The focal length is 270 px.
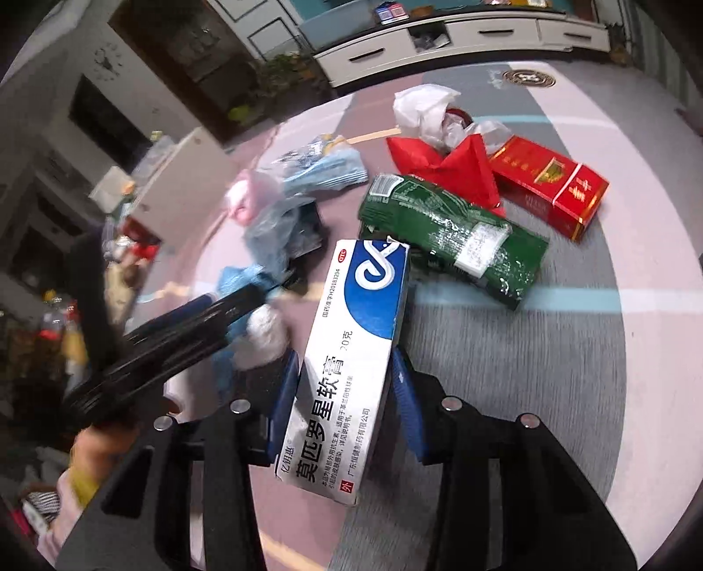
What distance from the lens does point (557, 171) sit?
0.445 ft

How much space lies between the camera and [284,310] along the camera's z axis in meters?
0.215

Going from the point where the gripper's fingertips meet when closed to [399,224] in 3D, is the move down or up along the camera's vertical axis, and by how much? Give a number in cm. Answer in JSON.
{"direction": "up", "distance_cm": 7.1}

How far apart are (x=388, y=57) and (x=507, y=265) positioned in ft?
5.674

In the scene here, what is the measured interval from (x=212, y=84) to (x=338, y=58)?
195.7cm

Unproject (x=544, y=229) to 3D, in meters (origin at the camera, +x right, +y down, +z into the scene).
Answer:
(0.134, -0.038, 0.146)

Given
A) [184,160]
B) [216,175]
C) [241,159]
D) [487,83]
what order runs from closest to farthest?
[487,83], [184,160], [216,175], [241,159]

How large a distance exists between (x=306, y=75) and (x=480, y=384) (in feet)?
6.617

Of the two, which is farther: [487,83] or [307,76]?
[307,76]

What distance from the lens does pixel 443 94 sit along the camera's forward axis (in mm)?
173

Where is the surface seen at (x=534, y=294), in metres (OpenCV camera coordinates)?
(0.111, 0.006, 0.133)

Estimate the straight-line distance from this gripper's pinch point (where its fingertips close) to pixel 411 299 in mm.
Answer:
63

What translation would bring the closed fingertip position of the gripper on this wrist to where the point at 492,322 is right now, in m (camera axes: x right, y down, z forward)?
(0.082, -0.015, 0.010)

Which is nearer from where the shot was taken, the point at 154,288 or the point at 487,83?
the point at 487,83

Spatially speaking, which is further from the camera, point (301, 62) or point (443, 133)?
point (301, 62)

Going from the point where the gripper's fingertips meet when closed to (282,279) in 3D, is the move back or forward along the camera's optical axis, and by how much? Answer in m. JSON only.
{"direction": "forward", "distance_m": 0.077}

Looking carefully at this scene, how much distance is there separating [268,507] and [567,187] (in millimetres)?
301

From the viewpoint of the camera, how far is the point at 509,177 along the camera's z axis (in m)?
0.152

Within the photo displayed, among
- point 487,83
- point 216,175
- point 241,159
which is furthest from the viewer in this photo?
point 241,159

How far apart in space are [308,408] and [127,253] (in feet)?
2.069

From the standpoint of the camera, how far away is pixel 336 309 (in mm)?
123

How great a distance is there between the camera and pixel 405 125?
192mm

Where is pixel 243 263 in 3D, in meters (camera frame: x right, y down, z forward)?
(-0.112, -0.023, 0.273)

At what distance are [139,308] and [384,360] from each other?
47.6cm

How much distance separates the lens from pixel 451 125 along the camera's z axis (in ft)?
0.595

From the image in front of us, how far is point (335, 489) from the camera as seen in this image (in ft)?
0.289

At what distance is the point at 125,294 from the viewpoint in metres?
0.423
